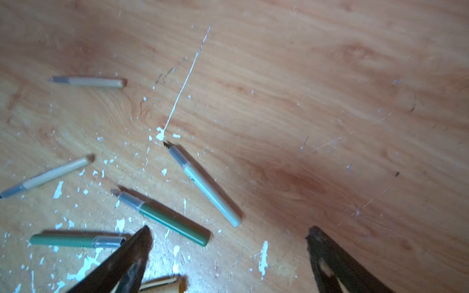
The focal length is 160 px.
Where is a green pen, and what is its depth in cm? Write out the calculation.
Position in the image: (127, 198)
Opposite edges: (110, 189), (207, 243)
Span in the image = √((207 − 110)² + (243 − 189)²) = 111 px
Actual span ≈ 13.0 cm
Distance from the camera = focal length × actual span / span in the image = 160 × 13.0 / 111 = 18.7 cm
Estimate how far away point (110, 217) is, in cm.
19.0
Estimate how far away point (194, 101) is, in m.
0.218
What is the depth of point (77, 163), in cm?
20.3
